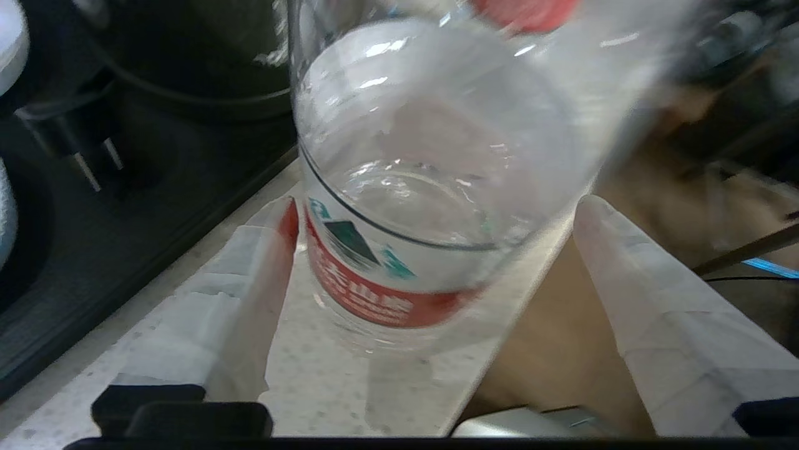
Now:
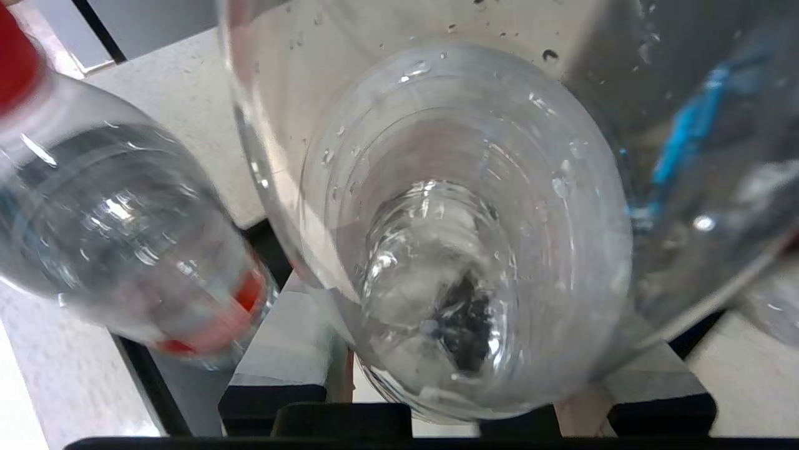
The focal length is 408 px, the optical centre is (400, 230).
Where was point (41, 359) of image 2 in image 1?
out of view
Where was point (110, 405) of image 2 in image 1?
out of view
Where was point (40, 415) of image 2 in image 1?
out of view
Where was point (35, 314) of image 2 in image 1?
out of view
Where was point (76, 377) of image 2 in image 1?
out of view
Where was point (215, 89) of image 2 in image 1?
out of view
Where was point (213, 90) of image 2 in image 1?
out of view
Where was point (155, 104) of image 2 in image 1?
out of view
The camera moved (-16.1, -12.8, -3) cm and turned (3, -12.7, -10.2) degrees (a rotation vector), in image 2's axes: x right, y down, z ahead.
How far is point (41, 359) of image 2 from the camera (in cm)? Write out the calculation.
Same point in image 1: out of view, so can't triangulate
Estimated depth ≈ 25.7 cm
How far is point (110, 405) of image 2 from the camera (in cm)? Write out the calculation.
Same point in image 1: out of view, so can't triangulate
Estimated depth ≈ 24.4 cm
